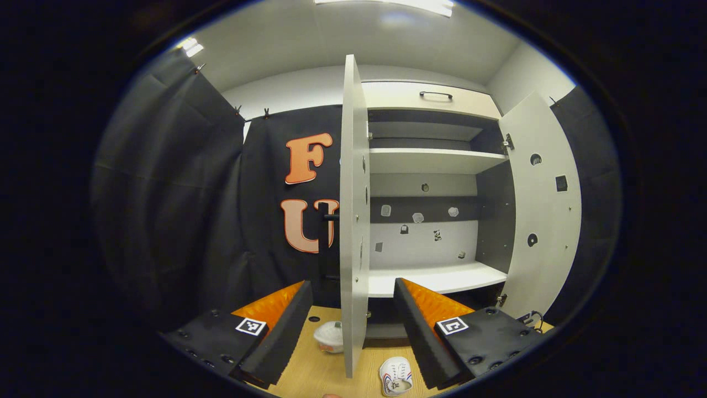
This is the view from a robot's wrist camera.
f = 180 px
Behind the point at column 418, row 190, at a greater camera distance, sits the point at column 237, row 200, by 16.6cm.
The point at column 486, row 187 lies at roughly 57.1cm from the camera.
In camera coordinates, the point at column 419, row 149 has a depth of 45.5cm.
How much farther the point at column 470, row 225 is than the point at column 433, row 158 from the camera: 13.9cm.
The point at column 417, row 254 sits 65.8cm from the camera.
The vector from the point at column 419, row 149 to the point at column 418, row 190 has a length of 25.3cm.
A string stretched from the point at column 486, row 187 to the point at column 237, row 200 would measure 121.5cm.
